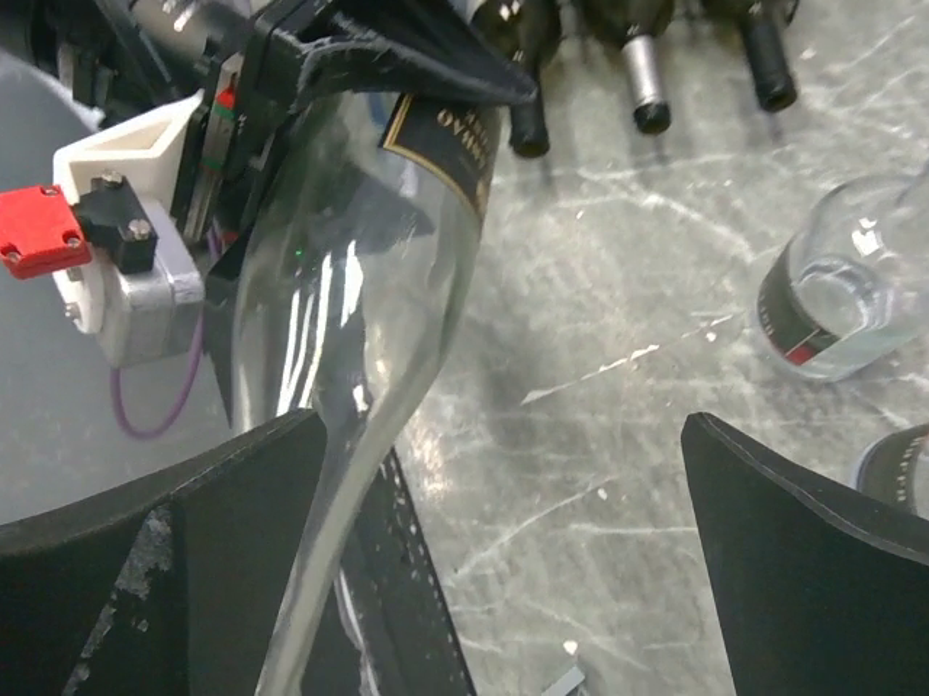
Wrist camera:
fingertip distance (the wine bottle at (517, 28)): 428 mm
